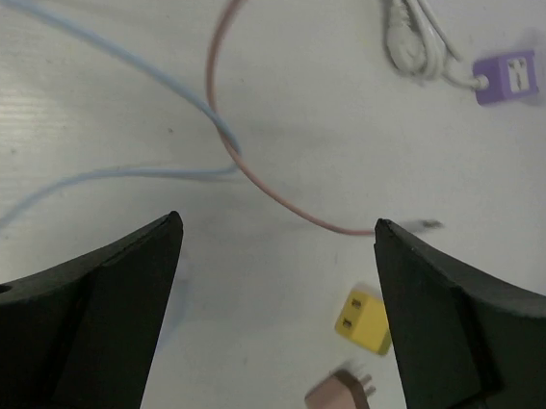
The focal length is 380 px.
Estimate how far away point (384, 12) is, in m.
0.34
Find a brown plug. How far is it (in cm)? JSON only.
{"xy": [342, 390], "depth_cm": 30.6}
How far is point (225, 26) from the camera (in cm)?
26.9
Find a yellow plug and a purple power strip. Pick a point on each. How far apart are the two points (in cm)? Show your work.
Yellow plug: at (363, 319), depth ≈ 31.1 cm
Purple power strip: at (510, 71), depth ≈ 39.0 cm
Gap in the image plane ≈ 28.5 cm
Depth gap = 39.0 - 31.1 = 7.9 cm
Straight-line distance = sqrt(gap in the image plane^2 + depth gap^2) = sqrt(28.5^2 + 7.9^2) = 29.6 cm
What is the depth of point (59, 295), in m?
0.07
